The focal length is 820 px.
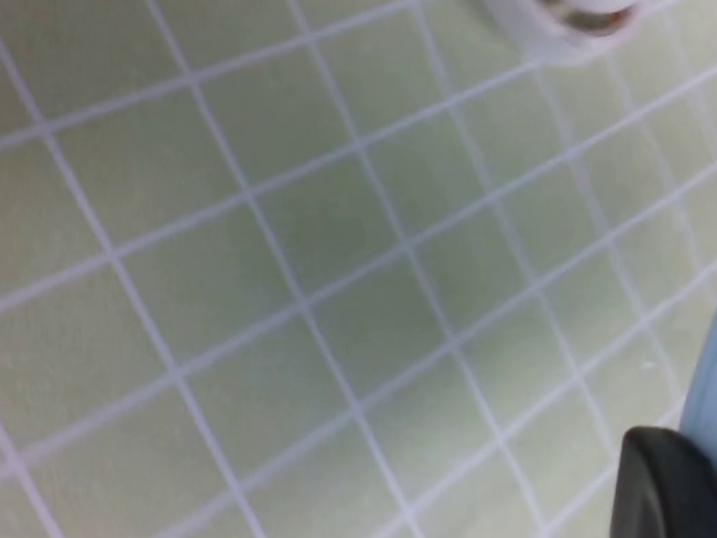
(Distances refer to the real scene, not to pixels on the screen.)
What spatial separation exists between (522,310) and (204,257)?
13.4 cm

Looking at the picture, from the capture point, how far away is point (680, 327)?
1.244 ft

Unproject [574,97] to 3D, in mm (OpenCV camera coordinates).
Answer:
(99, -79, 381)

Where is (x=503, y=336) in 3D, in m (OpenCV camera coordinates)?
(0.057, 0.027, 0.324)

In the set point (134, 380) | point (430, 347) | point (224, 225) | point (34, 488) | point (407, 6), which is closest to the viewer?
point (34, 488)

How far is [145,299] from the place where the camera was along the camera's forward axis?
0.258m

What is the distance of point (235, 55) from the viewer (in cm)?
29.7

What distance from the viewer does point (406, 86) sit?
33.3 centimetres

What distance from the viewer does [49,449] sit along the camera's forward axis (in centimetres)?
23.4

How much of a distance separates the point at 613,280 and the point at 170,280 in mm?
200

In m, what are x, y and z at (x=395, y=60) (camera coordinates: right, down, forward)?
(0.015, -0.084, 0.334)

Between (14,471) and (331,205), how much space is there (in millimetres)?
136

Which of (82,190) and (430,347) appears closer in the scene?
(82,190)

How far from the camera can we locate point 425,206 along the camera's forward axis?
1.055 feet

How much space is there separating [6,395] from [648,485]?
0.189 meters

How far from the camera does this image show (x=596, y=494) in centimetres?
32.8

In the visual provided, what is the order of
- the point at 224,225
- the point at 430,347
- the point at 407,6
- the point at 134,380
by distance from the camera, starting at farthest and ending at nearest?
the point at 407,6 → the point at 430,347 → the point at 224,225 → the point at 134,380

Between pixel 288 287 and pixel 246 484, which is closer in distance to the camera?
pixel 246 484

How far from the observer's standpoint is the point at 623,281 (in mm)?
367

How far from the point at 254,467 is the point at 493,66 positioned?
20.2cm

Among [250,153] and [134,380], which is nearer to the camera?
[134,380]

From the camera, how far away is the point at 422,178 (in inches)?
12.79

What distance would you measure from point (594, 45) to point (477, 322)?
5.67 inches
